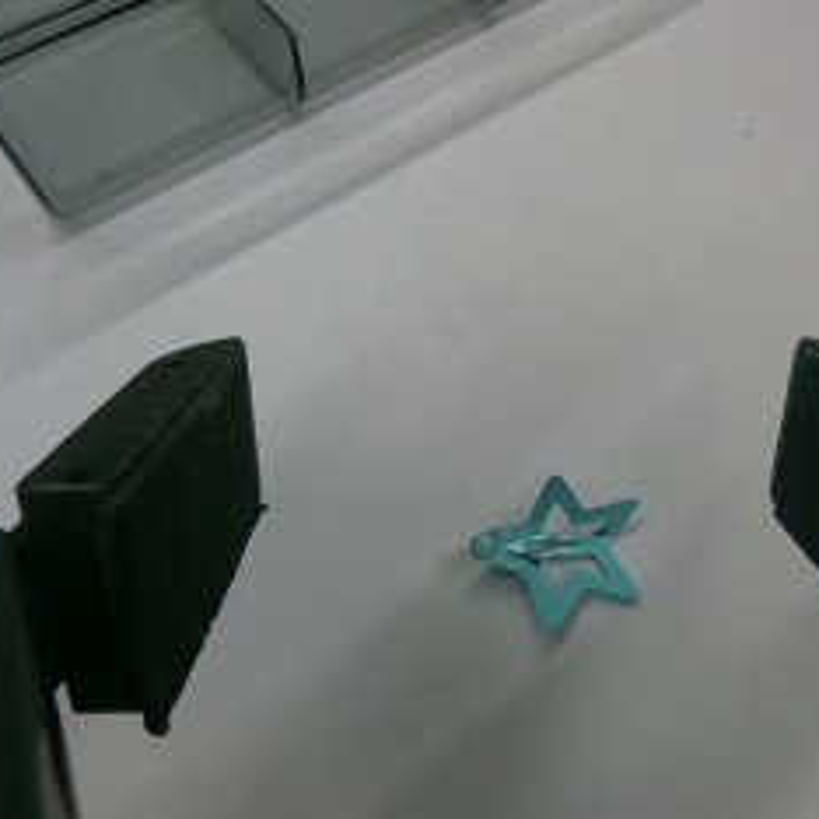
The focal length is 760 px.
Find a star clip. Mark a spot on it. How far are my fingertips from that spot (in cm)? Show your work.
Where the fingertips would meet: at (499, 387), depth ≈ 10.8 cm
Star clip: at (512, 547), depth ≈ 13.8 cm
Forward = object depth − fingertip depth = 13.8 − 10.8 = 3.0 cm
Right of the fingertips ≈ 0.4 cm
Down from the fingertips ≈ 2.8 cm
Distance = √(forward² + right² + down²) = √(3.0² + 0.4² + 2.8²) = 4.1 cm
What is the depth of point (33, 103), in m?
0.179
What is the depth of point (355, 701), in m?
0.127
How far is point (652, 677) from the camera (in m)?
0.128
